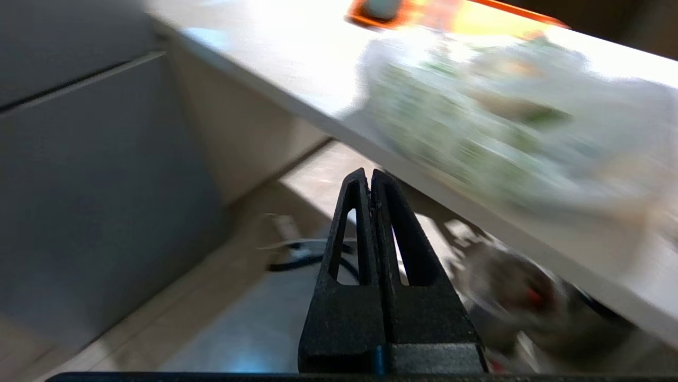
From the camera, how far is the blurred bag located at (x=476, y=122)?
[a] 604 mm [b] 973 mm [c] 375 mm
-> c
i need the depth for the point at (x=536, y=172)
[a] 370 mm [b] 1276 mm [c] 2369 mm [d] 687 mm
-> a
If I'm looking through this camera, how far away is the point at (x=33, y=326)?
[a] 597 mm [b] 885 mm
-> b
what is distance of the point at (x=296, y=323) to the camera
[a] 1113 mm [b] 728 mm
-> a
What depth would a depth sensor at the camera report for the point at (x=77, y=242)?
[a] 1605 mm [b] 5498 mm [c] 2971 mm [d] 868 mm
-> d
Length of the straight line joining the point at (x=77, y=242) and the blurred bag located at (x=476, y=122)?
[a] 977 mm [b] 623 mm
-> a
